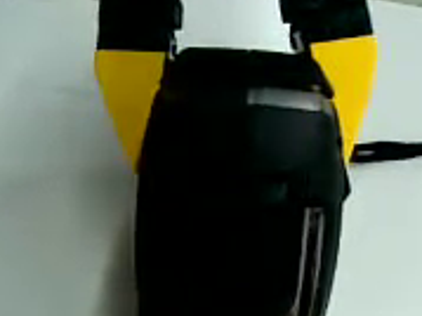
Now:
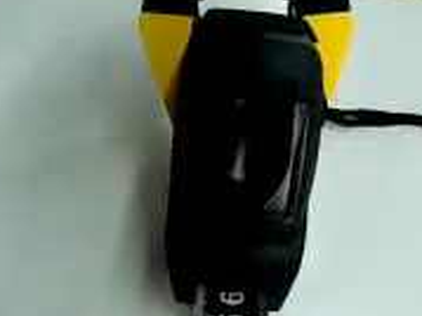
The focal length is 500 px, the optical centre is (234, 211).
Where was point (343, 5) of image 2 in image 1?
[363, 27]
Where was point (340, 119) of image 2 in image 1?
[359, 156]
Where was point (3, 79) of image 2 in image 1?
out of view
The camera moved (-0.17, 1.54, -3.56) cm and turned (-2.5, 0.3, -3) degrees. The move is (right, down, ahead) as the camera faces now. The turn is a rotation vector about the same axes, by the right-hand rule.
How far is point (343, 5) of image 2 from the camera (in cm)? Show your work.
Same point in image 1: (363, 27)
Lens distortion: too large to triangulate
Depth by eye ≈ 17.9 cm
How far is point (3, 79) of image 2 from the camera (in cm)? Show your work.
Same point in image 1: out of view, so can't triangulate
Depth by eye ≈ 27.5 cm
